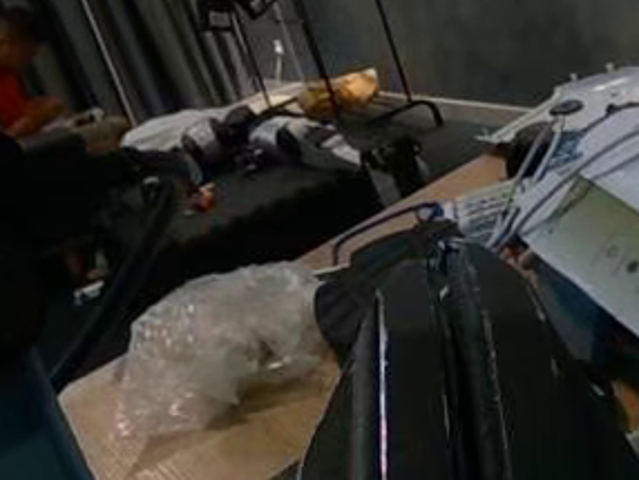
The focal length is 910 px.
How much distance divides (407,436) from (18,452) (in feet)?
0.329

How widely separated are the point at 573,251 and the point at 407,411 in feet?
1.308

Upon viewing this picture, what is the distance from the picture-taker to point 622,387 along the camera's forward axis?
48.5 centimetres

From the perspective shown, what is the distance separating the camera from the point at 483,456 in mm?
72

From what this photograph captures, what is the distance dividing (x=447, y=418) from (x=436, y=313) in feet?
0.049

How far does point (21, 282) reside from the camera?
145 millimetres

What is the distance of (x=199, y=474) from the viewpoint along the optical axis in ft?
1.758

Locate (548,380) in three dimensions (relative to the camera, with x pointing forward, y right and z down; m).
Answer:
(0.079, 0.020, 0.012)

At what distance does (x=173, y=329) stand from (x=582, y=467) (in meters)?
0.556

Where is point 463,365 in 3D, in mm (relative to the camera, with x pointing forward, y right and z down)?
(82, 13, 11)

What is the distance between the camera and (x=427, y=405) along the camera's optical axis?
0.077 m

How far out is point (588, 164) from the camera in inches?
18.58

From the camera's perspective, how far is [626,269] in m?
0.425

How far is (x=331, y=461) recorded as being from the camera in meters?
0.078

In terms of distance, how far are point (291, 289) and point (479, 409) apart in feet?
1.818

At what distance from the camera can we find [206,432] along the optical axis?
1.909ft

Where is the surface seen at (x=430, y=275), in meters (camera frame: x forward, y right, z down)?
(0.096, 0.012, 0.004)
